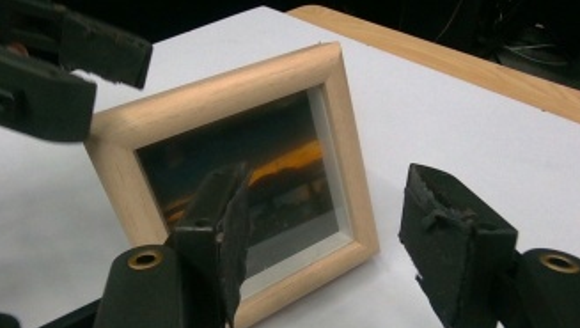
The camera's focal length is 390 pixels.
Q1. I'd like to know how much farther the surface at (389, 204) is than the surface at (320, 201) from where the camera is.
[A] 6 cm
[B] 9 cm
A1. [A]

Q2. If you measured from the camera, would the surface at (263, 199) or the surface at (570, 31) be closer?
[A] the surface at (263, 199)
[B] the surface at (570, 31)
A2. [A]

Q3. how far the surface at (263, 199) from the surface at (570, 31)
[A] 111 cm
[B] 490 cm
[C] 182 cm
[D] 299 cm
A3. [C]

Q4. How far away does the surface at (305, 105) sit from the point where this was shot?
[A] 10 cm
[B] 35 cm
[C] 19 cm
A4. [C]

